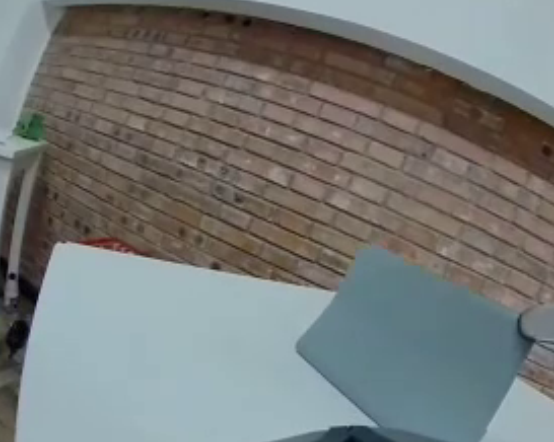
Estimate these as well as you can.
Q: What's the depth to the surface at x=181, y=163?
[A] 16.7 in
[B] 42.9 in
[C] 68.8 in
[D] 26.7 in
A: [B] 42.9 in
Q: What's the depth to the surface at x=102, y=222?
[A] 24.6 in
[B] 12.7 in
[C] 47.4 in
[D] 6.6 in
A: [C] 47.4 in
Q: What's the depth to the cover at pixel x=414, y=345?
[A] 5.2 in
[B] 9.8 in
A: [B] 9.8 in
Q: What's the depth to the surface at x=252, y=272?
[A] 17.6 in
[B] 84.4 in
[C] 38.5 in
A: [C] 38.5 in
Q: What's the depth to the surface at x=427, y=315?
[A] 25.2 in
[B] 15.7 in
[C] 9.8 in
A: [C] 9.8 in
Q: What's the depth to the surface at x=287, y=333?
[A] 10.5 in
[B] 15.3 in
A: [B] 15.3 in
